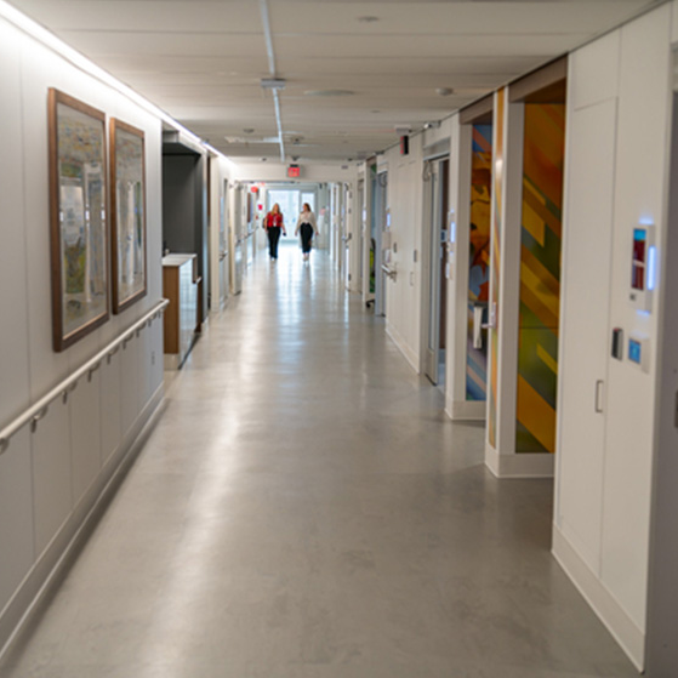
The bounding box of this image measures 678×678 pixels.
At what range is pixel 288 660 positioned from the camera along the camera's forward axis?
12.0 ft

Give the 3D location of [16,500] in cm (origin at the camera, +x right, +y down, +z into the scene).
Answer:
(-138, 69, 384)

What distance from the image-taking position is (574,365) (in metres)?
4.56

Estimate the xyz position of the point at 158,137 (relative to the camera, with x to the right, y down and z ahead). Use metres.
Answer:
(-1.62, -1.80, 8.05)

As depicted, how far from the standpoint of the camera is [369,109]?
25.0 feet

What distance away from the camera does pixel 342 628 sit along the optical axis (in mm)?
3953

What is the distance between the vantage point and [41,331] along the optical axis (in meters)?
4.33

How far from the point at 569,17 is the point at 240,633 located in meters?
2.96

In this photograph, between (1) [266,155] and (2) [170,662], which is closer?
(2) [170,662]

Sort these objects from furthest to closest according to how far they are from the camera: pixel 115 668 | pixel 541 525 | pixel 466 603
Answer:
pixel 541 525, pixel 466 603, pixel 115 668

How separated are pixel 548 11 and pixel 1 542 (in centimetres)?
308

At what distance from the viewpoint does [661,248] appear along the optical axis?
11.1ft

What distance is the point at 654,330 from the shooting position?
3454 mm

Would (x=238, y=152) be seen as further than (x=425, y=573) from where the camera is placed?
Yes

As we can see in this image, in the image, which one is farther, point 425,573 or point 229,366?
point 229,366

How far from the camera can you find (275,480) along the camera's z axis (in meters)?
6.08

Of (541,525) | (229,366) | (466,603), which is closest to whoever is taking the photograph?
(466,603)

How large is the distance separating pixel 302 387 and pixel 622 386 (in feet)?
18.1

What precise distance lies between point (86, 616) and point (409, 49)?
314 centimetres

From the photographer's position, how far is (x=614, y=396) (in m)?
3.94

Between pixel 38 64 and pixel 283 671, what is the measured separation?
3.00 meters

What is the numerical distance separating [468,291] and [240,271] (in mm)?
12315

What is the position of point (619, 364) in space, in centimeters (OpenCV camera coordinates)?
(121, 11, 387)
